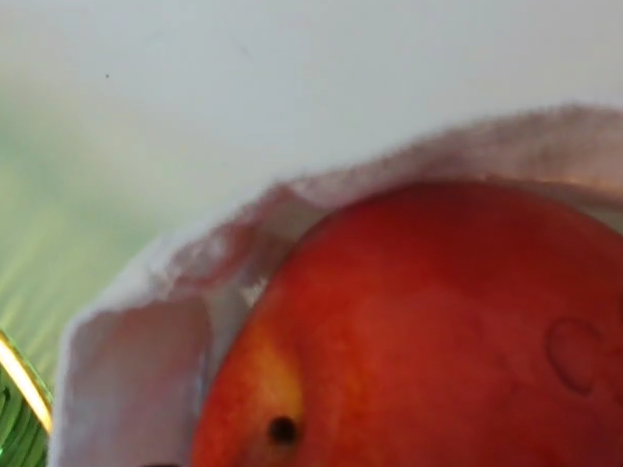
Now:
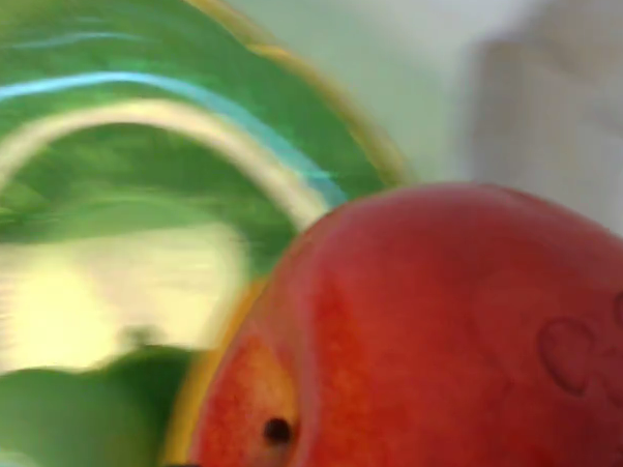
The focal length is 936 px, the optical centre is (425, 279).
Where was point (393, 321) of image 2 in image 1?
moved
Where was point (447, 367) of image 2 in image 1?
moved
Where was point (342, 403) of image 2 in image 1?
moved
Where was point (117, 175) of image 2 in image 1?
out of view
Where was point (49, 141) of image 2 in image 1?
out of view
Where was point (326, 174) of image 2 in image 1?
out of view
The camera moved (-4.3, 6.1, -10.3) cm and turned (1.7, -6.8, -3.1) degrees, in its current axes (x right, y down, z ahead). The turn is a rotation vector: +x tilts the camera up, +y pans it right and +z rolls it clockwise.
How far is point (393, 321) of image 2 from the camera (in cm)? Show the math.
Match in image 1: it moved, so can't triangulate
Depth: about 10.6 cm
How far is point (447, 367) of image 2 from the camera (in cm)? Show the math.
Match in image 1: it moved, so can't triangulate
Depth: about 10.2 cm
